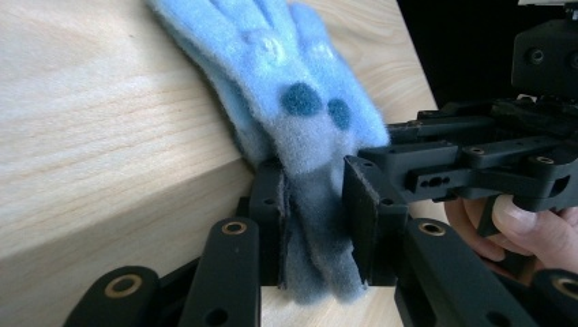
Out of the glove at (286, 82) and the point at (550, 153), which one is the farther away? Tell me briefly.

I think the point at (550, 153).

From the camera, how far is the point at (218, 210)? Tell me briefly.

Maybe 9.3 cm.

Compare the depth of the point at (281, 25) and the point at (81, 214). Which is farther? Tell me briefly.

The point at (281, 25) is deeper.

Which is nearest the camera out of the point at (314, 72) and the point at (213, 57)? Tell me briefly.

The point at (213, 57), by the look of it.

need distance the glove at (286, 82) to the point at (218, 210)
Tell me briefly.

I'd say 4.6 cm.

